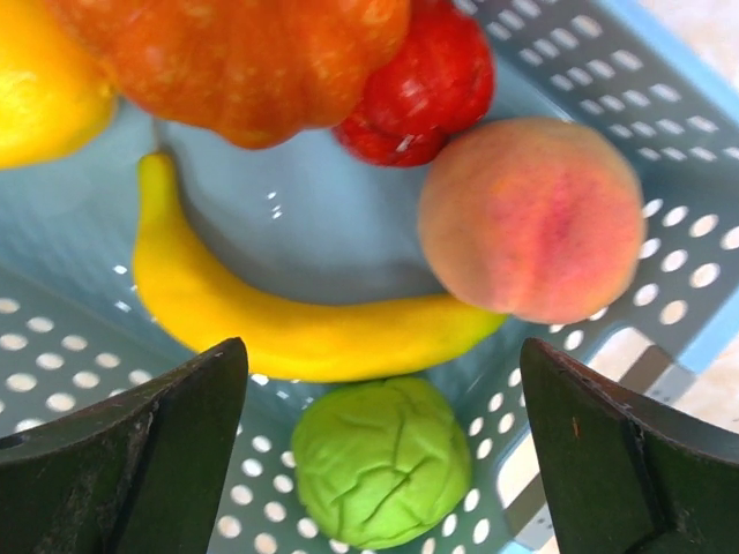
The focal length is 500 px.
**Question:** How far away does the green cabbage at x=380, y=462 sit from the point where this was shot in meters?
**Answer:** Maybe 0.177 meters.

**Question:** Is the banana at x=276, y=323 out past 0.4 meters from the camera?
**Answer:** no

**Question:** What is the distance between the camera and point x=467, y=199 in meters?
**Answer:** Looks like 0.160 meters.

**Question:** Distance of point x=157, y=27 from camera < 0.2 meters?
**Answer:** yes

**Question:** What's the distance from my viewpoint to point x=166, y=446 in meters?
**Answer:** The depth is 0.096 meters.

